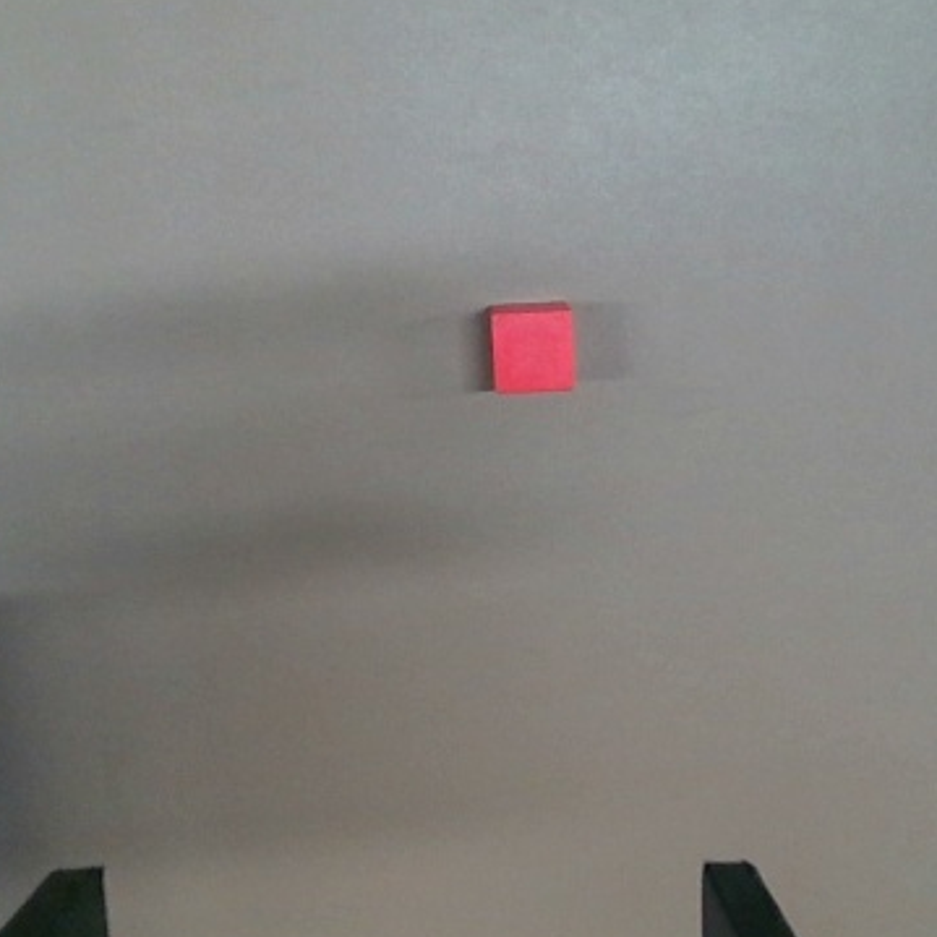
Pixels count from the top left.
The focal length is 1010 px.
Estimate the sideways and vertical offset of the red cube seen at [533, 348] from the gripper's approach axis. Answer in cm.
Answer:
4.0 centimetres right / 10.0 centimetres up
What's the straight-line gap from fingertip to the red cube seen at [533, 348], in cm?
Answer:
31.1 centimetres
